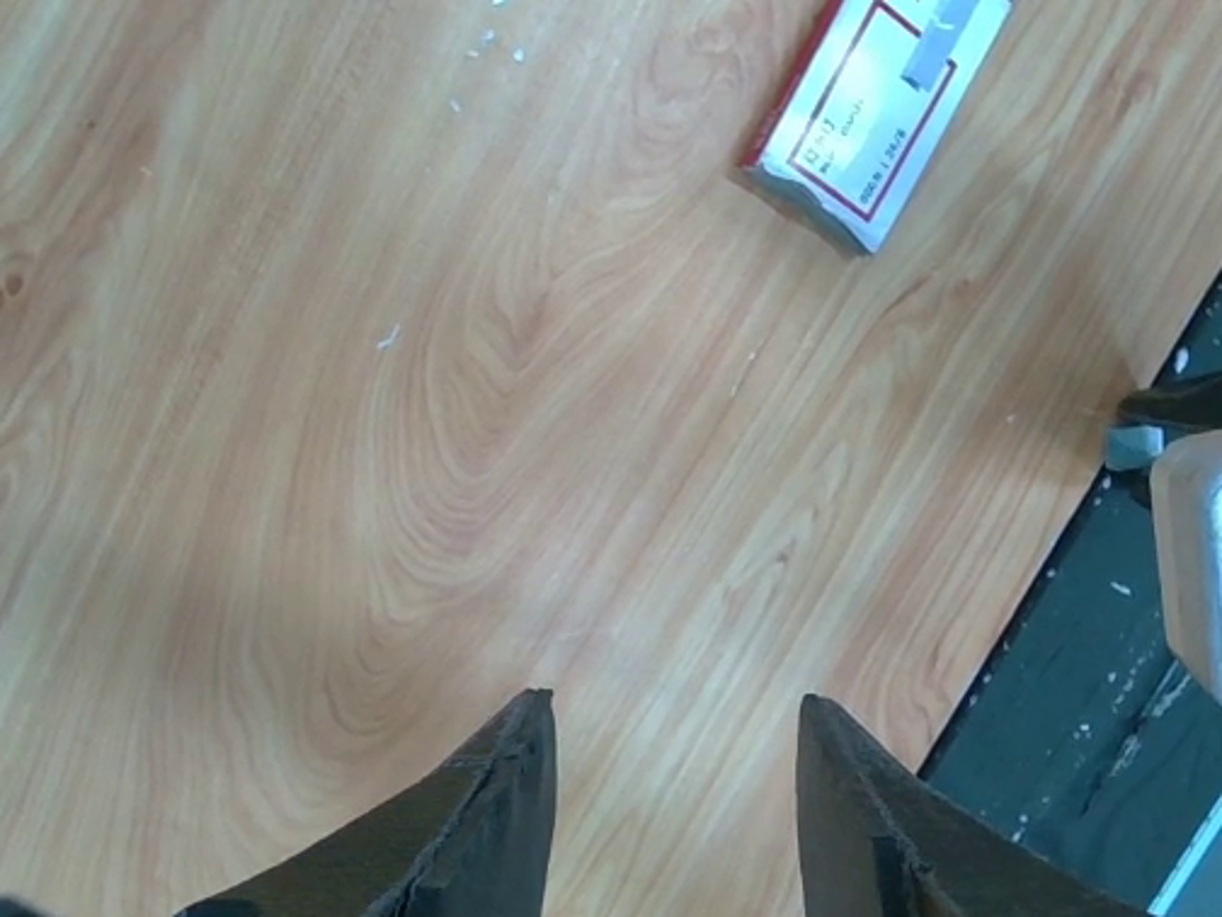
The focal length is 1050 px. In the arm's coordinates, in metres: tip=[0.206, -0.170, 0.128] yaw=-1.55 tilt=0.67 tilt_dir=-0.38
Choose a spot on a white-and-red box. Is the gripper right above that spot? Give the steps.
White-and-red box: pixel (895, 49)
Where the gripper would land: (526, 528)
Gap right in the picture ≈ 0.088 m
Gap up in the picture ≈ 0.113 m
Picture right, in the arm's axes = (cos(yaw), sin(yaw)) = (cos(-1.55), sin(-1.55)) = (0.021, -1.000)
Picture up, in the arm's axes = (-sin(yaw), cos(yaw)) = (1.000, 0.021)
Move = gap right × picture right + gap up × picture up = 0.088 × (0.021, -1.000) + 0.113 × (1.000, 0.021) = (0.115, -0.086) m
New position = tip + move = (0.206, -0.170) + (0.115, -0.086) = (0.321, -0.256) m
Distance to move = √(0.115² + (-0.086)²) = 0.144 m
Lined up (within 0.02 m)? 0.144 ≥ 0.02, so no
